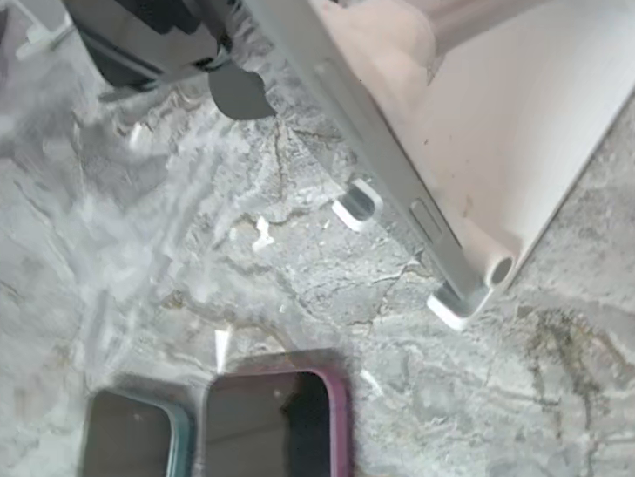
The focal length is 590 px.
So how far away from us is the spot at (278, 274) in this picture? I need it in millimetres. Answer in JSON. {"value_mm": 256}
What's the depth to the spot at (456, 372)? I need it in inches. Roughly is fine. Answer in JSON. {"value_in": 7}
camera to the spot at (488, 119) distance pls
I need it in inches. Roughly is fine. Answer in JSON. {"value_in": 7}
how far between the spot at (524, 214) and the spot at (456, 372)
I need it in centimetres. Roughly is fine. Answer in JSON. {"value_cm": 5}
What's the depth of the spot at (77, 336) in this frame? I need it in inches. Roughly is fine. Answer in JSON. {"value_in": 14}
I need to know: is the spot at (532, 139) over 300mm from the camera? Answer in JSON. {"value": false}
